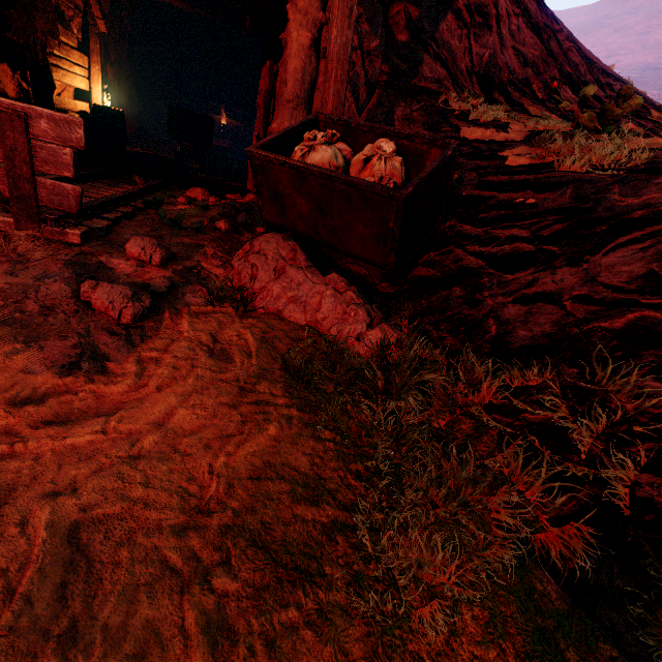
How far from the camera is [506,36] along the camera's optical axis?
224 inches

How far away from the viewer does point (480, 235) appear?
2957 mm

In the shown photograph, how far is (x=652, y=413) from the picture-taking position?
1.60 m

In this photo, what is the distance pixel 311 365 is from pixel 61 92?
440 inches

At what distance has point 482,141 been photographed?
4.20 meters

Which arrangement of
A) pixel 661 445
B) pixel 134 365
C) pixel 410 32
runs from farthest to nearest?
pixel 410 32 > pixel 134 365 > pixel 661 445

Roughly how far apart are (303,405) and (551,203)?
2.72 m

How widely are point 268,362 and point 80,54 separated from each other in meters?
10.5

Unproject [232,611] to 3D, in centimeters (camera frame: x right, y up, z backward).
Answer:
(-35, -98, -116)

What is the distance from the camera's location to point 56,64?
7.59 metres

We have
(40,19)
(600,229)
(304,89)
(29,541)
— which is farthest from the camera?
(40,19)

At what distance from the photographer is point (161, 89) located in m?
14.9

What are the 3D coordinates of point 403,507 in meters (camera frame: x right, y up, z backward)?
(0.34, -0.82, -1.54)

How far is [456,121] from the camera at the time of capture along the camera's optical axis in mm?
4668

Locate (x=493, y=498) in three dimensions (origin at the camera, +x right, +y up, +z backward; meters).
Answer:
(0.81, -0.83, -1.65)

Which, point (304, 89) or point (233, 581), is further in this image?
point (304, 89)

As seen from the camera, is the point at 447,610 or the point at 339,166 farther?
the point at 339,166

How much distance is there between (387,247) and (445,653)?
230cm

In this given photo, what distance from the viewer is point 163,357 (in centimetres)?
211

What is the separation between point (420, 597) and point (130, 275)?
9.11 ft

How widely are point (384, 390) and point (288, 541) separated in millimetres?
1098

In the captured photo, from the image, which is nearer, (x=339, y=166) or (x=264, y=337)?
(x=264, y=337)

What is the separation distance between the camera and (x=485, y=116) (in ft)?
15.3
